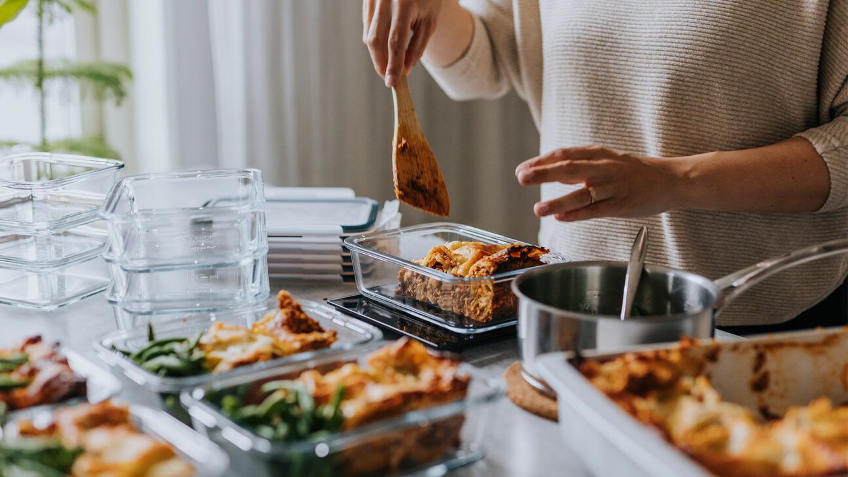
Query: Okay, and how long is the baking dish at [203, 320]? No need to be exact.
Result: roughly 222 mm
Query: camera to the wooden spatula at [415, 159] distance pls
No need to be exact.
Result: roughly 1158 mm
